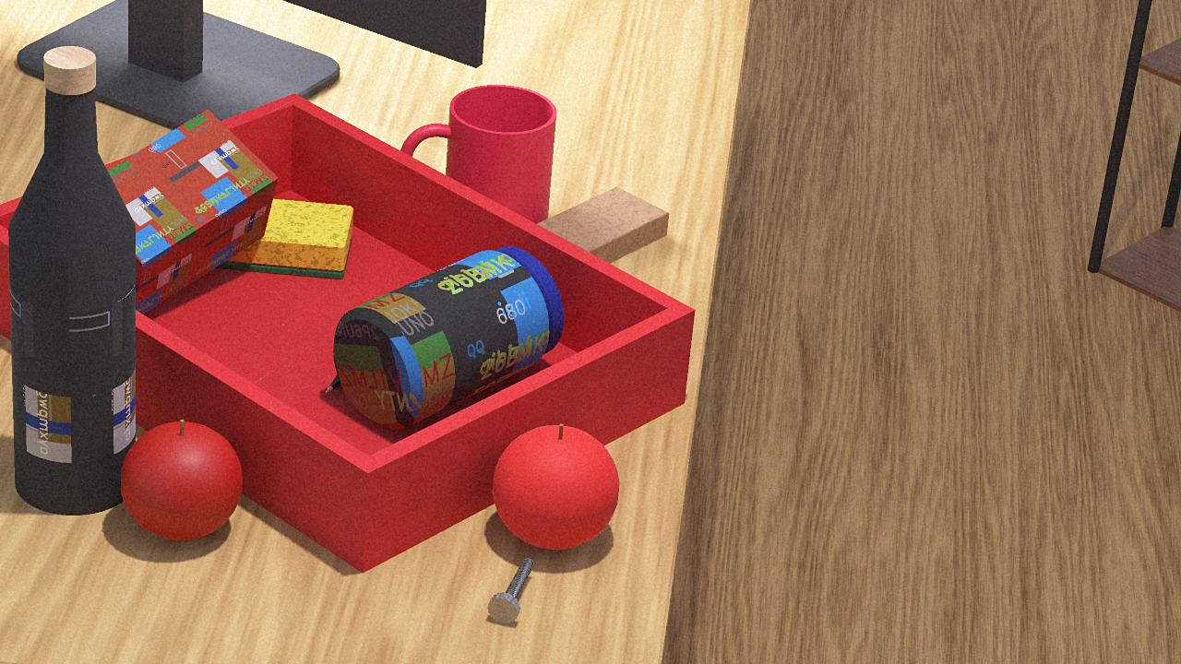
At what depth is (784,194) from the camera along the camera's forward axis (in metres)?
3.840

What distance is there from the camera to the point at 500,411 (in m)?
1.879

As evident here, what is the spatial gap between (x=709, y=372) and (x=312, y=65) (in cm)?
114.3

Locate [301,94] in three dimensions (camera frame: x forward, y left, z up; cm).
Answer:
(236.2, 22.9, 18.8)

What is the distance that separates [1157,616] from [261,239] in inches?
52.93

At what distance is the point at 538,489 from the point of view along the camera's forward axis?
183.5cm

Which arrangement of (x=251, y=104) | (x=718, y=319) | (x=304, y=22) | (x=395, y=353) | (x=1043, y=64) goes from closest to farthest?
(x=395, y=353)
(x=251, y=104)
(x=304, y=22)
(x=718, y=319)
(x=1043, y=64)

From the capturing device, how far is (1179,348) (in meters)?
3.588

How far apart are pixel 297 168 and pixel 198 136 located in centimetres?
16.5

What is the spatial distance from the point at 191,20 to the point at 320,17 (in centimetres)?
18.4

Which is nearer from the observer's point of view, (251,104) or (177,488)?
(177,488)

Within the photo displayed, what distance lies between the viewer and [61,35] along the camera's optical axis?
7.922ft

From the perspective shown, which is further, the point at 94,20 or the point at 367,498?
the point at 94,20

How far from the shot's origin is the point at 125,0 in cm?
247.9

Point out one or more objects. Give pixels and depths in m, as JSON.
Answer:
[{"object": "mug", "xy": [499, 146], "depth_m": 2.160}, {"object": "box", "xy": [192, 205], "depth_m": 2.037}]

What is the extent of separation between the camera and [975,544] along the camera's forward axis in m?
3.202

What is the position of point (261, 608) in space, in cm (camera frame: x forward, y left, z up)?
(180.4, 19.9, -16.7)

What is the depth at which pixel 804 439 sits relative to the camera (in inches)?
131.94
